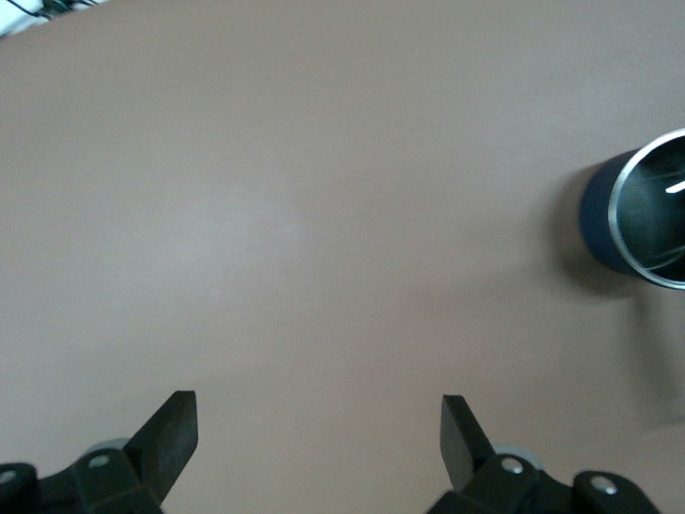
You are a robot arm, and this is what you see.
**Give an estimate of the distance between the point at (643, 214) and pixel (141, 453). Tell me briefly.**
~59 cm

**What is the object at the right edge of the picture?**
It is a dark blue cup or tumbler with a shiny silver rim.

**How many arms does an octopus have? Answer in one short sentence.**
An octopus has eight arms.

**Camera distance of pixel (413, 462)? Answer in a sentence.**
I'd say 56 cm.

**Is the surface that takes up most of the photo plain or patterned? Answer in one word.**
Plain

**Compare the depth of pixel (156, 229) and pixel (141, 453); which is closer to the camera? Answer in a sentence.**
I'd say pixel (141, 453).

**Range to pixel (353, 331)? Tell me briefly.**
56 cm, roughly.

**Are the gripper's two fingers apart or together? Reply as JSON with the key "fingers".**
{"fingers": "apart"}

